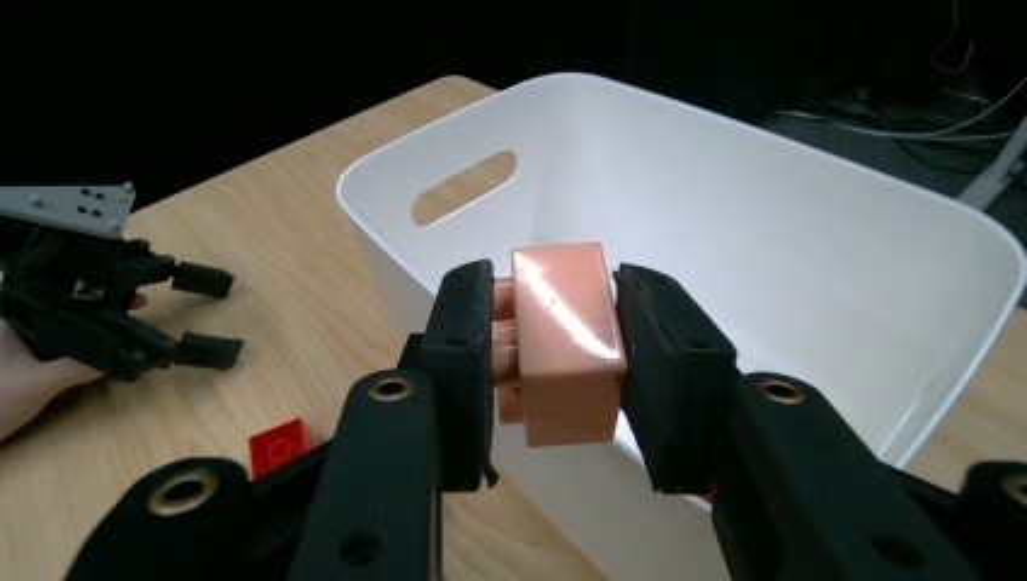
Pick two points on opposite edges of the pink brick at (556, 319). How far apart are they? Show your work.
True span ≈ 4.3 cm
Opposite edges: (552, 245), (565, 443)
Span in the image = √((565 − 552)² + (443 − 245)²) = 198 px
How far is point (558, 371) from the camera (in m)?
0.093
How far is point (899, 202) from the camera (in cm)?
22.6
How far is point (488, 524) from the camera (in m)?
0.283
